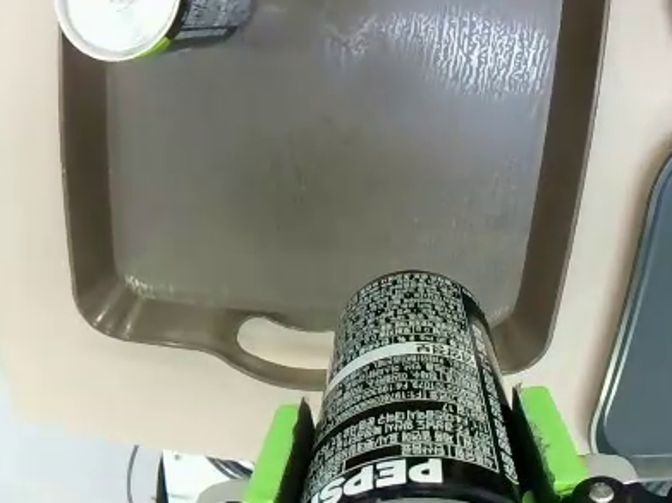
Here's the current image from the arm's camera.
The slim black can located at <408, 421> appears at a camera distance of 114 mm.
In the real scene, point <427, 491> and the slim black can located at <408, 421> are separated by 20 mm, point to point.
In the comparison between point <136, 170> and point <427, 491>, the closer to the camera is point <427, 491>.
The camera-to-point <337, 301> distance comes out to 375 mm.
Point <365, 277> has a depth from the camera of 368 mm.
